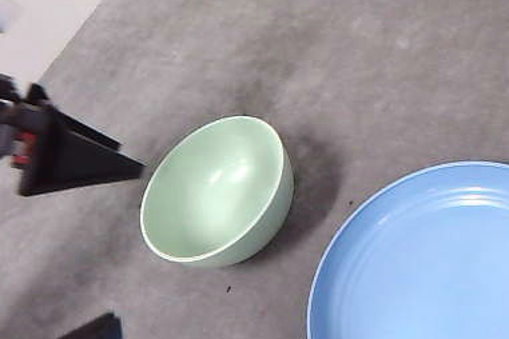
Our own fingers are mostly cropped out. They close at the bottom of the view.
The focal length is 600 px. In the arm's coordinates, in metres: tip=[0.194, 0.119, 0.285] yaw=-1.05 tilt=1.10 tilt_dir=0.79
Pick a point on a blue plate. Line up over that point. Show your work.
Blue plate: pixel (448, 282)
Going straight down, the gripper lands: below the picture
Gap right in the picture ≈ -0.049 m
Gap up in the picture ≈ 0.148 m
Picture right, in the arm's axes = (cos(yaw), sin(yaw)) = (cos(-1.05), sin(-1.05)) = (0.498, -0.867)
Picture up, in the arm's axes = (-sin(yaw), cos(yaw)) = (0.867, 0.498)
Move = gap right × picture right + gap up × picture up = -0.049 × (0.498, -0.867) + 0.148 × (0.867, 0.498) = (0.104, 0.116) m
New position = tip + move = (0.194, 0.119) + (0.104, 0.116) = (0.298, 0.235) m
Distance to move = √(0.104² + 0.116²) = 0.156 m
Lined up to begin with (within 0.02 m)? 0.156 ≥ 0.02, so no
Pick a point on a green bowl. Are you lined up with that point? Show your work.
Green bowl: pixel (217, 200)
Going straight down, the gripper lands: below the picture
Gap right in the picture ≈ -0.245 m
Gap up in the picture ≈ 0.268 m
Picture right, in the arm's axes = (cos(yaw), sin(yaw)) = (cos(-1.05), sin(-1.05)) = (0.498, -0.867)
Picture up, in the arm's axes = (-sin(yaw), cos(yaw)) = (0.867, 0.498)
Move = gap right × picture right + gap up × picture up = -0.245 × (0.498, -0.867) + 0.268 × (0.867, 0.498) = (0.110, 0.346) m
New position = tip + move = (0.194, 0.119) + (0.110, 0.346) = (0.304, 0.465) m
Distance to move = √(0.110² + 0.346²) = 0.363 m
Lined up (within 0.02 m)? 0.363 ≥ 0.02, so no
